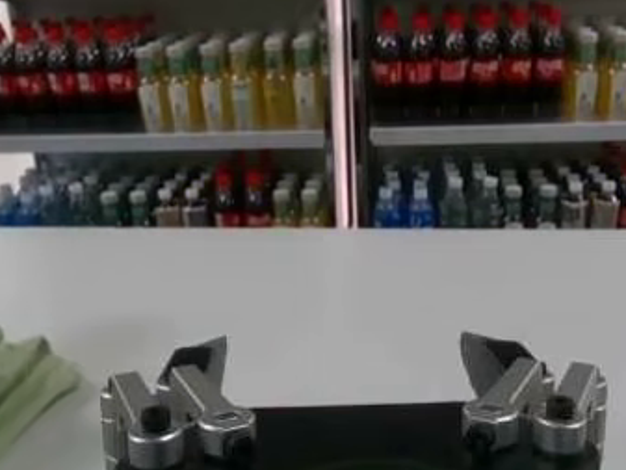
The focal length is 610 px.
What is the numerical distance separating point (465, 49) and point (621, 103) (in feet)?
1.173

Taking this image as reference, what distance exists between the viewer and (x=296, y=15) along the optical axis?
1597 millimetres

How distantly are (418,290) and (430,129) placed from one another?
89.5 cm

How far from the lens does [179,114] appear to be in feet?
4.714

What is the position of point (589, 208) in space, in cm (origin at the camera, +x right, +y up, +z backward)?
(63.2, 5.9, -134.3)

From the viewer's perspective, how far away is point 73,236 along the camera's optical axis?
25.73 inches

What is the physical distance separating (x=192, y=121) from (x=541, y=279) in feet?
3.573

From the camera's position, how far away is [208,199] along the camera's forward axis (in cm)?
154.1

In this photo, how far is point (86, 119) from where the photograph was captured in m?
1.481

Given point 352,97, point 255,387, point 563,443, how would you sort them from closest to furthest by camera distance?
point 563,443
point 255,387
point 352,97

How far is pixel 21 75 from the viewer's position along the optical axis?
1442 millimetres

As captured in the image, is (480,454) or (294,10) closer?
(480,454)

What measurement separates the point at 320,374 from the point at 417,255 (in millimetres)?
197

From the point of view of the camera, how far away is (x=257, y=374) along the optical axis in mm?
407

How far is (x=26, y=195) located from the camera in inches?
61.18

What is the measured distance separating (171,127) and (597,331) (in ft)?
3.957

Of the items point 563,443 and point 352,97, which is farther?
point 352,97

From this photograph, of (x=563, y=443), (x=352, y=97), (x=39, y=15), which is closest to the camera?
(x=563, y=443)

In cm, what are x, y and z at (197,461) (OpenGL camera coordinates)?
(-2.9, -5.8, -15.6)

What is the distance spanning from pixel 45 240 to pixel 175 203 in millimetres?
891

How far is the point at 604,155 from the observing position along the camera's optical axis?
1.492 m

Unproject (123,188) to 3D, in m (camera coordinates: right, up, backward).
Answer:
(-0.478, 0.116, -1.589)

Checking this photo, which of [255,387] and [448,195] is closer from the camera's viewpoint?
[255,387]
